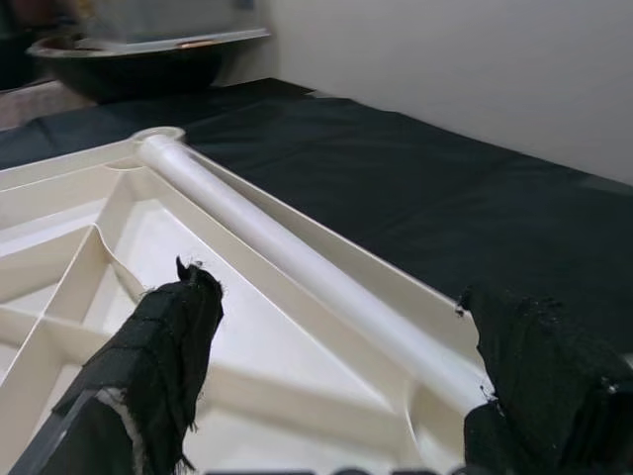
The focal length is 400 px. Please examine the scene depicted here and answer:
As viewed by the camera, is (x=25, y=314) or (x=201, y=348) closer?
(x=201, y=348)

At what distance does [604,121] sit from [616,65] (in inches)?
2.14

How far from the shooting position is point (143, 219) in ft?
1.141

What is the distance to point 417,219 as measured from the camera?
1.205ft

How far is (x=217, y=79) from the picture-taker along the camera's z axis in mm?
806

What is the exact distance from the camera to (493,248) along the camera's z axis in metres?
0.327

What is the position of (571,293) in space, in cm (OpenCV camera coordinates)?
(17.1, 3.7, 28.1)

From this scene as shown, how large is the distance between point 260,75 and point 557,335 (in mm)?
865

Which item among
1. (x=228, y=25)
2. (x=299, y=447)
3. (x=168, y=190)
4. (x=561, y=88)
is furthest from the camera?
(x=228, y=25)

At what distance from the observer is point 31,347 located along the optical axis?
19.8 cm

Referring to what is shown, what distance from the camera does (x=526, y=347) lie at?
0.078 m

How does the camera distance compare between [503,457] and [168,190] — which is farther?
[168,190]

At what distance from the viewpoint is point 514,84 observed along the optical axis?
1.599ft

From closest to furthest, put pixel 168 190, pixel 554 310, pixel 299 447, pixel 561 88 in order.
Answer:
pixel 554 310 → pixel 299 447 → pixel 168 190 → pixel 561 88

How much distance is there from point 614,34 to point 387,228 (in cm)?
30.4

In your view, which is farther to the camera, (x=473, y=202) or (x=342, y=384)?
(x=473, y=202)

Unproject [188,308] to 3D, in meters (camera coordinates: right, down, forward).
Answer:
(-0.028, 0.014, 0.084)

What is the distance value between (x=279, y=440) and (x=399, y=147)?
1.301ft

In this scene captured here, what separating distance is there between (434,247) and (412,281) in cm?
9.8

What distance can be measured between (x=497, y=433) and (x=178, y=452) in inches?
2.50

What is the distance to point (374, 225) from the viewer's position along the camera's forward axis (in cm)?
35.8

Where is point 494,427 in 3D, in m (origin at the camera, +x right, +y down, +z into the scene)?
(0.036, 0.040, 0.086)

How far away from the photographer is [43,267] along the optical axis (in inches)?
10.78
